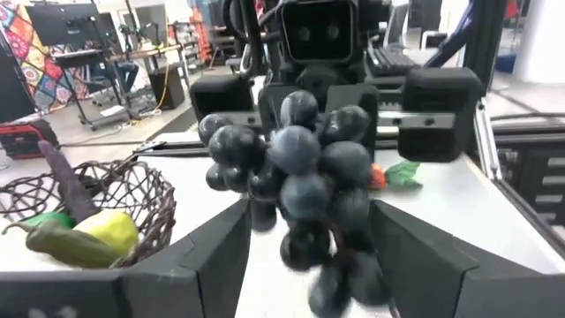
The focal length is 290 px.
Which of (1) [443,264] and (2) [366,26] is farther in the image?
(2) [366,26]

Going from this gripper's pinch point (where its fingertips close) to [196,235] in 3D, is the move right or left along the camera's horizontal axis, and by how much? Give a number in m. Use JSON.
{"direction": "left", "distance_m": 0.033}

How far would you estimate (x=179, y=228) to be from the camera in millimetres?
433

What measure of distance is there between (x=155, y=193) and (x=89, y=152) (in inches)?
124.77

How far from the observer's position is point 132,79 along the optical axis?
13.197ft

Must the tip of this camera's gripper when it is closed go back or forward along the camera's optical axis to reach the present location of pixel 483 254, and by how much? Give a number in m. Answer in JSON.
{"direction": "back", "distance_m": 0.045}

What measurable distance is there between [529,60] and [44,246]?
4.401 metres

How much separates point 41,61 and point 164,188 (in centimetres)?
492.2

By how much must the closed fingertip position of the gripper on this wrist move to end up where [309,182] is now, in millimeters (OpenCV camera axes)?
(-1, -11, 3)

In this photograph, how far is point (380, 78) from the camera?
35.80 inches

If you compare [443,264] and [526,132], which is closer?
[443,264]

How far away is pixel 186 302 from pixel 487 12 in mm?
583

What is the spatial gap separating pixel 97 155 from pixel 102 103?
1485 millimetres

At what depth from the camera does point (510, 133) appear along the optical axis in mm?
550

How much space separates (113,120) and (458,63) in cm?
413.7

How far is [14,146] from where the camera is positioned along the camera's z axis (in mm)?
3050

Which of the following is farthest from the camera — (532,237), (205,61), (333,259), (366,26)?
(205,61)

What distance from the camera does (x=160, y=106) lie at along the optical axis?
12.910ft

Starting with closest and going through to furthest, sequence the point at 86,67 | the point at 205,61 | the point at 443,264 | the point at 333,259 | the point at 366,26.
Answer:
the point at 443,264 → the point at 333,259 → the point at 366,26 → the point at 86,67 → the point at 205,61

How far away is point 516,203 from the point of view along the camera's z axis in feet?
1.316

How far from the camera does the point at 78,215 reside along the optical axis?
15.22 inches

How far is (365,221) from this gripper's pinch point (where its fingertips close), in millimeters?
24

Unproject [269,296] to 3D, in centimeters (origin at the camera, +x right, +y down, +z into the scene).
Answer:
(-1.7, 14.7, 31.2)

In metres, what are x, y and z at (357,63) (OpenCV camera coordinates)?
(0.047, -0.064, 0.185)

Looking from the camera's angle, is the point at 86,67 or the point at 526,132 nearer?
the point at 526,132

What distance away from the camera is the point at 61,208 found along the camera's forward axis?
0.399 m

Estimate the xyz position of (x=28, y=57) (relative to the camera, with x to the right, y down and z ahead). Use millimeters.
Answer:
(-3403, -1377, 3760)
